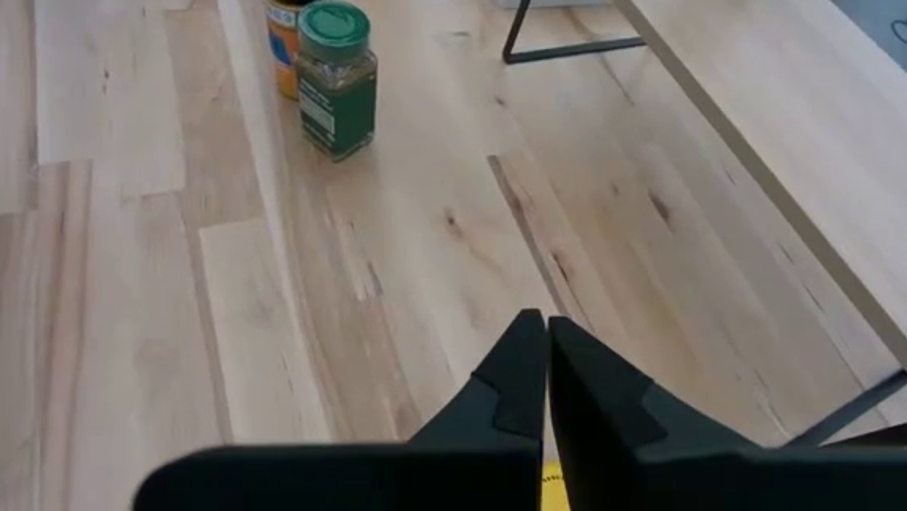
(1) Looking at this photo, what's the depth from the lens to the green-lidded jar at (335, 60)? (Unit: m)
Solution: 0.328 meters, roughly.
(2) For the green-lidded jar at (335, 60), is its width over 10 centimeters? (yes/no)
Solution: No
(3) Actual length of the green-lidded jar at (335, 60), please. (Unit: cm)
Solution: Best guess, 11.4 centimeters.
